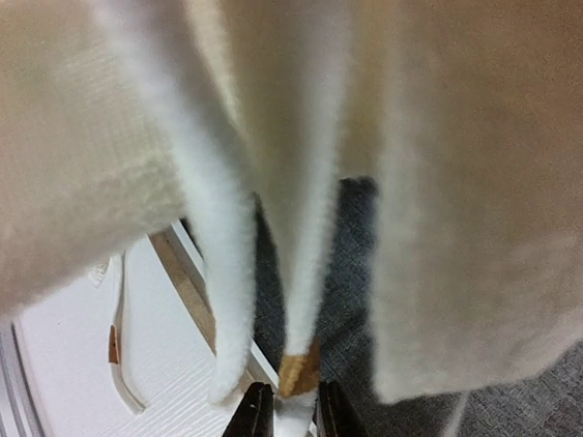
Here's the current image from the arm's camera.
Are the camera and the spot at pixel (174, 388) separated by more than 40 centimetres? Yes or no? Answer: No.
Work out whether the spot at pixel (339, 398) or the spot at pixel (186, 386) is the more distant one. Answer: The spot at pixel (186, 386).
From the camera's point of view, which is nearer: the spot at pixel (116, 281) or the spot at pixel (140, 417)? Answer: The spot at pixel (140, 417).
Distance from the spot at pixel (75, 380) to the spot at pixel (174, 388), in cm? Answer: Approximately 10.4 centimetres.
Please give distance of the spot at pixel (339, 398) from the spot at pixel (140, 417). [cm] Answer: Approximately 22.8 centimetres.
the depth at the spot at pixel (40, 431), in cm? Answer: Approximately 22.8 centimetres.
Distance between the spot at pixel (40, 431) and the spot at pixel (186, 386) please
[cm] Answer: Approximately 16.4 centimetres.
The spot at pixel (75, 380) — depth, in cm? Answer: Approximately 25.3 centimetres.
